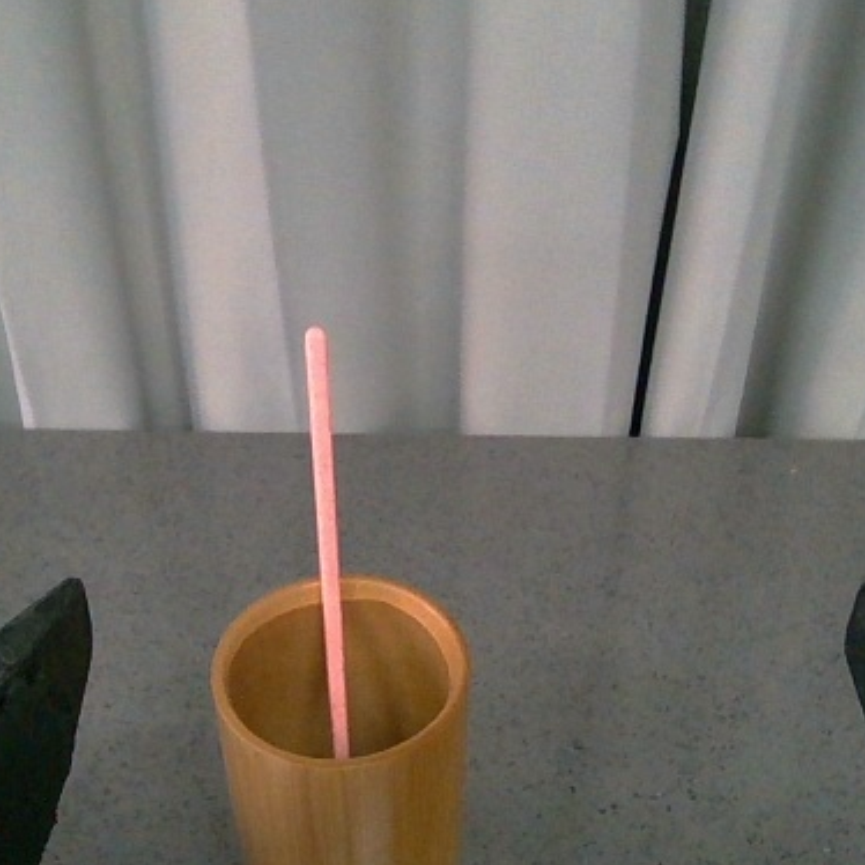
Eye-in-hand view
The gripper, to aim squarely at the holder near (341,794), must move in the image down.
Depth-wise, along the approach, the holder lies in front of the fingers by nine centimetres.
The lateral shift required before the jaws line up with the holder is two centimetres left.
